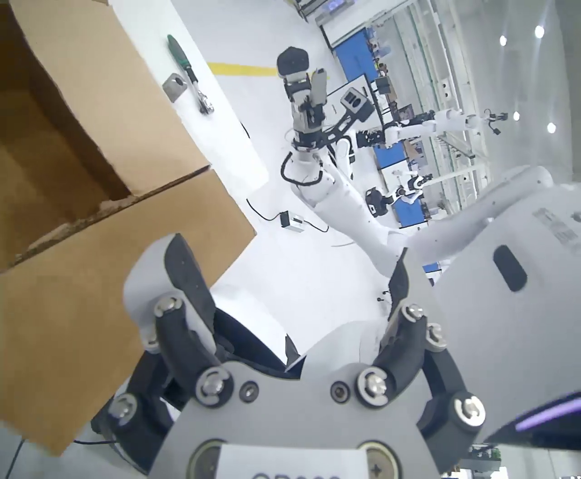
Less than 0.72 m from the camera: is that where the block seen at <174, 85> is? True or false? True
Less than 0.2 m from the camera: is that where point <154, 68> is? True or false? False
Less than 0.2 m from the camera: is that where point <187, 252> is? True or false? True
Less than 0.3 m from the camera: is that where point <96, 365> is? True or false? True
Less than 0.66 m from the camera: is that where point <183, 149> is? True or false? True
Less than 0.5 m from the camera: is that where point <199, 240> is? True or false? True
